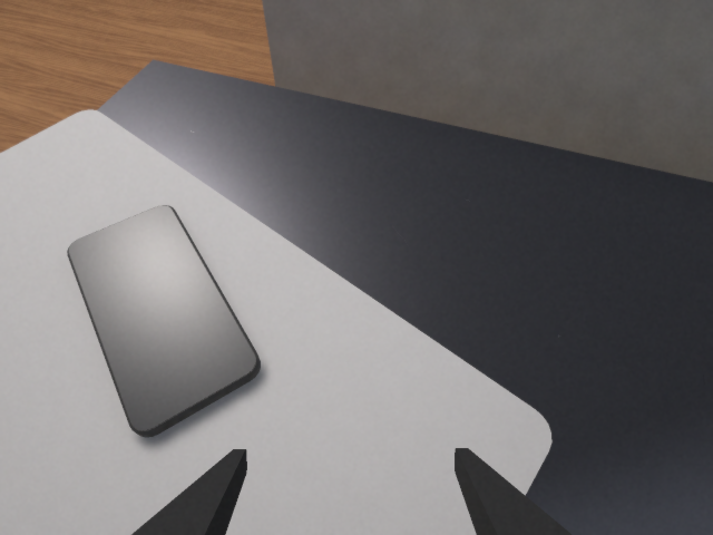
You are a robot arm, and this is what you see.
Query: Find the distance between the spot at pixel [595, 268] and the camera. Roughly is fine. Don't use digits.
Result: Thirty-two centimetres.
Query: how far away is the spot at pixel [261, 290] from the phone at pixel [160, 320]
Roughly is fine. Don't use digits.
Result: Seven centimetres.
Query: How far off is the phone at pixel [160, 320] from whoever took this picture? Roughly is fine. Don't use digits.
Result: Twenty-nine centimetres.
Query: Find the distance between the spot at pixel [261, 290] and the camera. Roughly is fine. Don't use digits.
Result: Thirty-one centimetres.
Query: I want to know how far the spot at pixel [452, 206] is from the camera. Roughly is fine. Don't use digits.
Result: Thirty-five centimetres.
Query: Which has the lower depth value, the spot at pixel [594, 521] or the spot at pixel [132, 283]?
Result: The spot at pixel [594, 521].
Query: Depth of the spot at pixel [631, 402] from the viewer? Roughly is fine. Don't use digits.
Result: Twenty-seven centimetres.
